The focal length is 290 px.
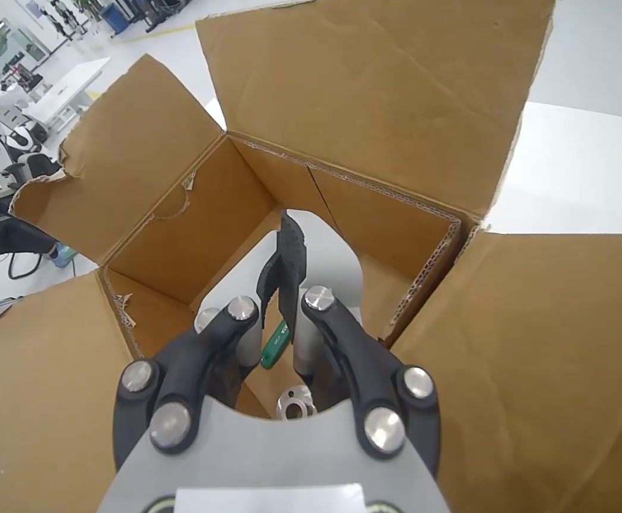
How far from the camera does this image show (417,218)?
8.56 inches

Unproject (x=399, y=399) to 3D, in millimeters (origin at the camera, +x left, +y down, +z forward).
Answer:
(-20, 34, 70)

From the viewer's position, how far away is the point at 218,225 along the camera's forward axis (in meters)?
0.396

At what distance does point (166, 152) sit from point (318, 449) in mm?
342

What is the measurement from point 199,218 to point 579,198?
451mm

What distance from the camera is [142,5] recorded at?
372.7 cm

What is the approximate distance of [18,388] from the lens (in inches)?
8.61

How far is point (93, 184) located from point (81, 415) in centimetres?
22.3

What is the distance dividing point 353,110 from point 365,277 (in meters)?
0.209

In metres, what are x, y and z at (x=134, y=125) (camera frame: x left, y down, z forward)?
(0.196, -0.143, 0.282)

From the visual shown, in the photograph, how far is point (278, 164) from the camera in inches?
12.21

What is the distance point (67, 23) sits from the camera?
411.4cm

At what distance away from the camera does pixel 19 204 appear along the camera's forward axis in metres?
0.247

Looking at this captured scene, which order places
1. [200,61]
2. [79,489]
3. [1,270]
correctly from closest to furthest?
[79,489] → [1,270] → [200,61]

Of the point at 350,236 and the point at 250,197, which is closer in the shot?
the point at 350,236

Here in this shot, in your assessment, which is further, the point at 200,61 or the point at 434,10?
the point at 200,61

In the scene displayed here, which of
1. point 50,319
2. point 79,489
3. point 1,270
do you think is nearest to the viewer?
point 79,489

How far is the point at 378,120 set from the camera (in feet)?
0.612

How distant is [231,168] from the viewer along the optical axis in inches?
14.40

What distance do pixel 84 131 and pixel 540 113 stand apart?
0.560m

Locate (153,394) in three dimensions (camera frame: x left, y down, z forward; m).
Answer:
(0.037, 0.033, 0.065)

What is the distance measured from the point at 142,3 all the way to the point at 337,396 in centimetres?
597.3

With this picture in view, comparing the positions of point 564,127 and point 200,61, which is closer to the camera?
point 564,127
